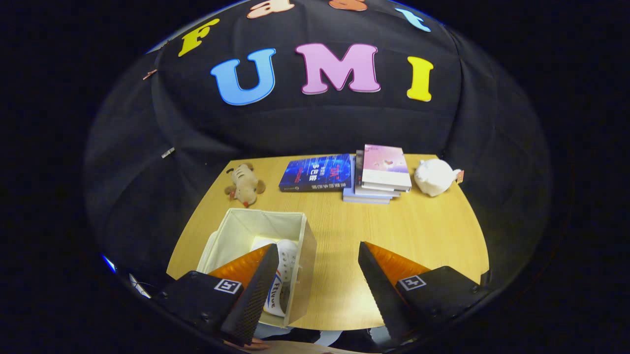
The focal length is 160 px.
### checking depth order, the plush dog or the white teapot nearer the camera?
The white teapot

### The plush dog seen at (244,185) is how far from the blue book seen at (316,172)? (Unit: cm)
28.8 cm

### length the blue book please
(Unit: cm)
26.5 cm

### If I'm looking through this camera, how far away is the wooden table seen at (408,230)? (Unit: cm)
42.1 cm

